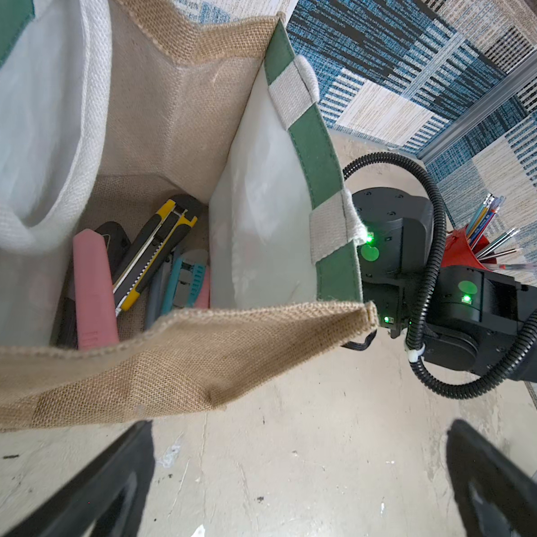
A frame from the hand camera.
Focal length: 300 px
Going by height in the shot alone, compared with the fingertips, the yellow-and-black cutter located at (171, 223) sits higher.
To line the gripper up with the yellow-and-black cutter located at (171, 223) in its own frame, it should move 145mm to the left and 28mm down.
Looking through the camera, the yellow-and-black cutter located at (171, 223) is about 336mm away.
